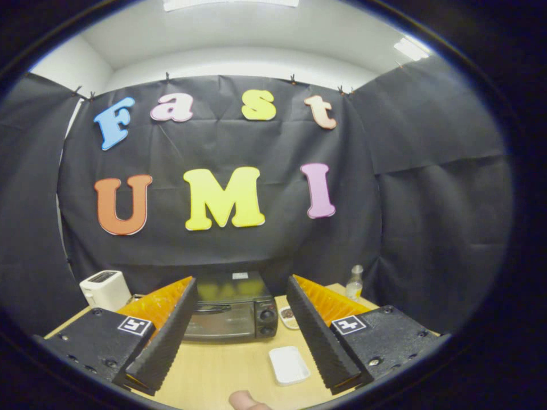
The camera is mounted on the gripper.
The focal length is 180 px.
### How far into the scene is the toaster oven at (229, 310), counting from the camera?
Looks like 13.8 in.

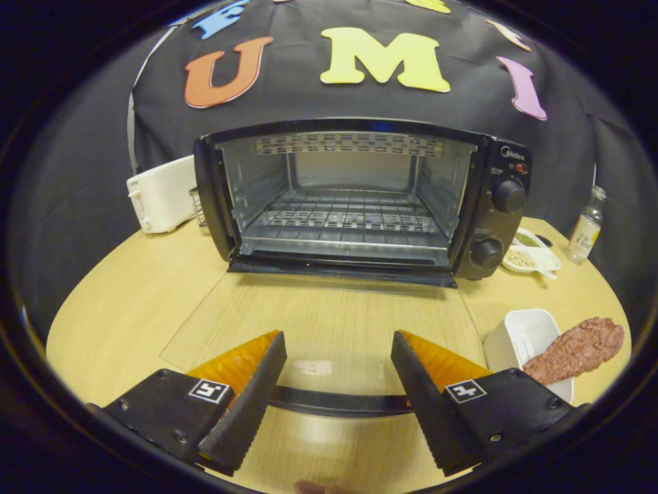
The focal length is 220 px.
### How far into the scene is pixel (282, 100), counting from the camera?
Looks like 18.2 in.

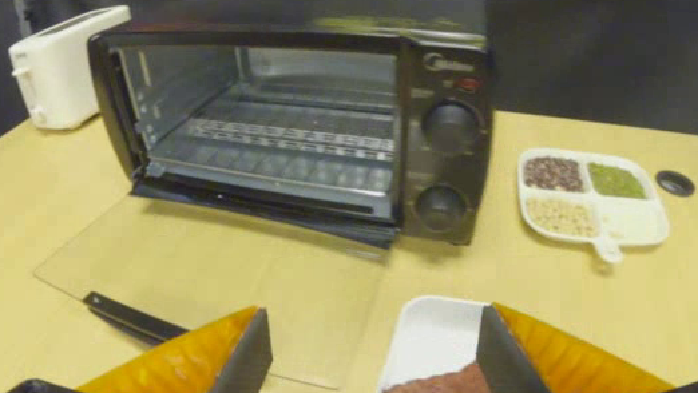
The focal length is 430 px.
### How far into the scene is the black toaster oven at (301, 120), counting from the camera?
Looks like 19.5 in.

